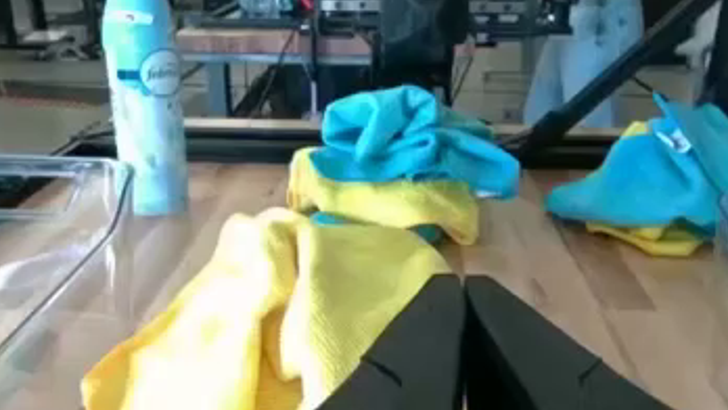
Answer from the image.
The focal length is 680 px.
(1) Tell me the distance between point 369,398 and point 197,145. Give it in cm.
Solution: 75.1cm
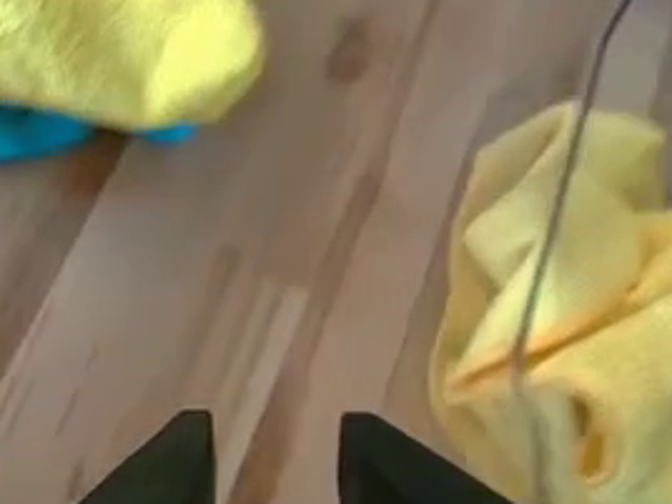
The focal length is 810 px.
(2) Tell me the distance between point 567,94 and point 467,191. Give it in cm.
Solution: 9.2cm
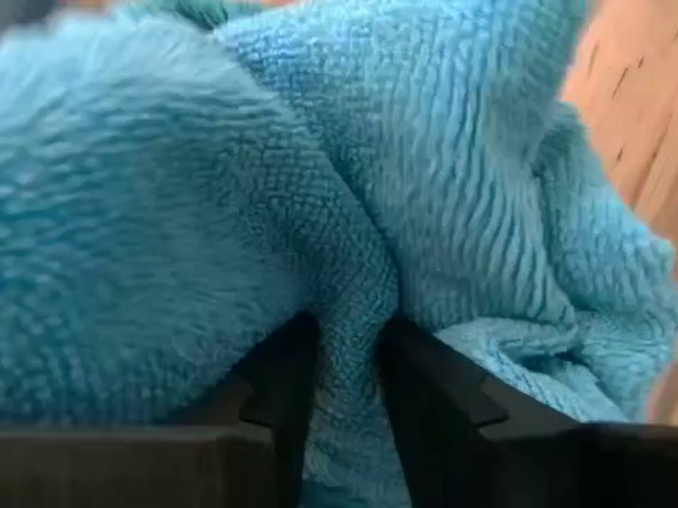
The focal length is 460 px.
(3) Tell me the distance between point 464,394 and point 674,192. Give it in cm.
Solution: 15.4cm
